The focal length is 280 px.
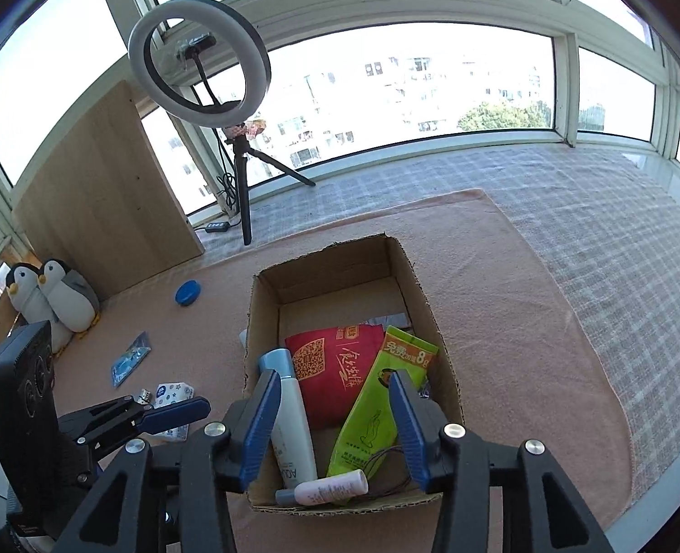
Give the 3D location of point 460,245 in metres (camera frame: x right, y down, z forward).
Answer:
(0.167, -0.045, 0.361)

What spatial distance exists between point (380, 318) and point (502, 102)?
63.6 centimetres

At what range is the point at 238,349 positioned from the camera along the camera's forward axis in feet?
1.109

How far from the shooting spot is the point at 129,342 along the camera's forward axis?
414 mm

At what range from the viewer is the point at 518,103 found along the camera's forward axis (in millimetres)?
505

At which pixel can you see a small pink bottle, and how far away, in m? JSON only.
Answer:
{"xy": [332, 486], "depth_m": 0.147}

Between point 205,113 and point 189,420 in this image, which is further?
point 205,113

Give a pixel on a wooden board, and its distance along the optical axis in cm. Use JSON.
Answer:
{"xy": [105, 193], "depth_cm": 41.5}

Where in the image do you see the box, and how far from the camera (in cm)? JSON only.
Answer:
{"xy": [441, 348], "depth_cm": 20.9}

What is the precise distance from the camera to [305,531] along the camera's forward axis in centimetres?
17.4

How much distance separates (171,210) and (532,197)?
0.671 metres

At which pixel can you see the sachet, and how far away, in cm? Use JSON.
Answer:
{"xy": [378, 407], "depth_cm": 20.3}

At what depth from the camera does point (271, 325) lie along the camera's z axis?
32.4cm

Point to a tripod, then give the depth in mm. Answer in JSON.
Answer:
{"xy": [242, 189], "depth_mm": 467}

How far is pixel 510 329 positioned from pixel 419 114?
511 mm

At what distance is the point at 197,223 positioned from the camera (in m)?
0.616

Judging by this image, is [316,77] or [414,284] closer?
[414,284]

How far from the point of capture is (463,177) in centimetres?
48.1

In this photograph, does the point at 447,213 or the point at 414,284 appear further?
the point at 447,213

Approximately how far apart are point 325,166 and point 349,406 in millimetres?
525

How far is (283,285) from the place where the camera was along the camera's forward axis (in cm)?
34.6

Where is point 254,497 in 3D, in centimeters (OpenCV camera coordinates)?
(-6.7, 17.1, 16.1)
